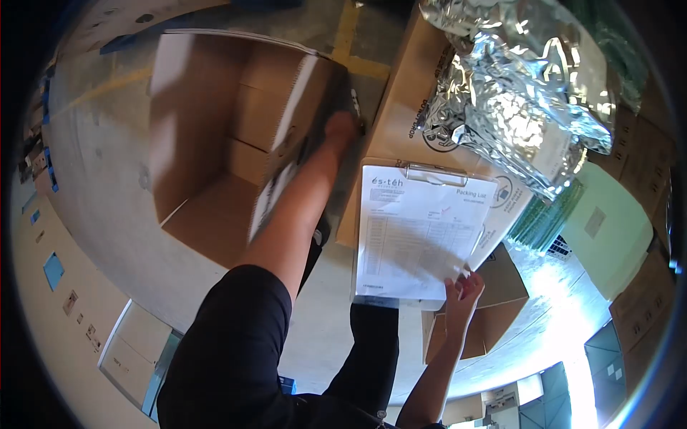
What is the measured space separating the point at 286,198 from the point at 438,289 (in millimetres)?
361

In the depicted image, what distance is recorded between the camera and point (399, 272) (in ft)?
1.355

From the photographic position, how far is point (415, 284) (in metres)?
0.426

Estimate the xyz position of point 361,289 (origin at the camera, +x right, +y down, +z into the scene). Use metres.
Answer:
(0.030, 0.159, 0.456)

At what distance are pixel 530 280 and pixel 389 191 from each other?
4.460ft

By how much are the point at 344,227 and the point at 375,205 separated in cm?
7.2

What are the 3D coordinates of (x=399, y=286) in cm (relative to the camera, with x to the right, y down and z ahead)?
(10.9, 14.6, 43.5)

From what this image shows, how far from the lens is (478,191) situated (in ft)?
0.968

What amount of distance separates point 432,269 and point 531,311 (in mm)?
1604

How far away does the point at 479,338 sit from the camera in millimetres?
834

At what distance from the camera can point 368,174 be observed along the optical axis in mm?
312

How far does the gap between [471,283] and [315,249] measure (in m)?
0.519

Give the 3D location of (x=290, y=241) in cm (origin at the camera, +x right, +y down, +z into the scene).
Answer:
(-6.8, 3.0, 25.2)

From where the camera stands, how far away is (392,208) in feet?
1.110

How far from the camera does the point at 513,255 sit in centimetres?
87.6

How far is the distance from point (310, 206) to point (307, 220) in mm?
21

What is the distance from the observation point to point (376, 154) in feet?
0.993

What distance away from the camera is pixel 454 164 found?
0.281 meters
